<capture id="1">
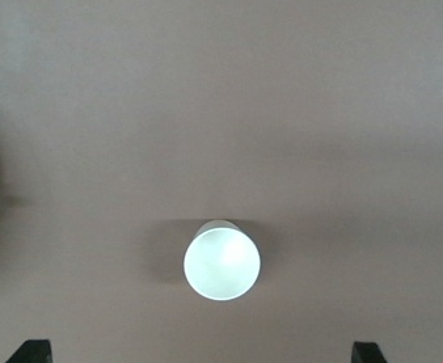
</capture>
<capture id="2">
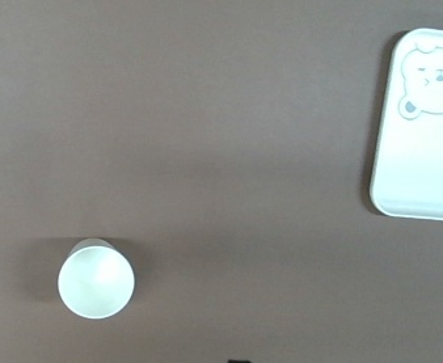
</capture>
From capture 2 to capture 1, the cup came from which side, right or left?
left

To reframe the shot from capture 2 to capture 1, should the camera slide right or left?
left

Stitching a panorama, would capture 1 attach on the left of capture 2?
yes

